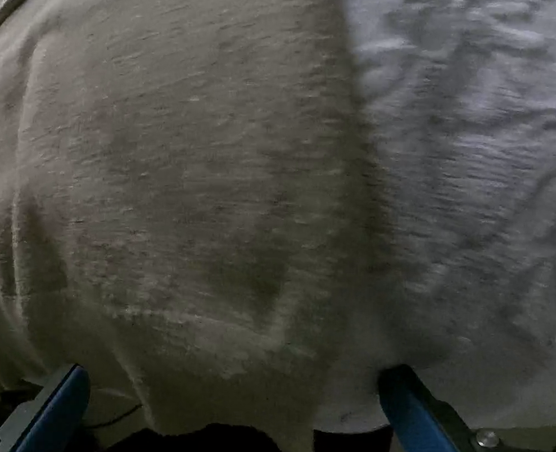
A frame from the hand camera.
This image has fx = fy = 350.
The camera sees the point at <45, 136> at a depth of 123 millimetres.
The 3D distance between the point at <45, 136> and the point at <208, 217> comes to 98 millimetres.
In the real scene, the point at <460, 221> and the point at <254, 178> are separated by 50 millimetres, point to point.
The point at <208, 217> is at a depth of 86 millimetres.
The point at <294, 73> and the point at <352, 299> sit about 56 millimetres from each other.
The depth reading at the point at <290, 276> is 82 millimetres.
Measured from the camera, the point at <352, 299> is 82 millimetres away.
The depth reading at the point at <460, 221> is 72 millimetres.
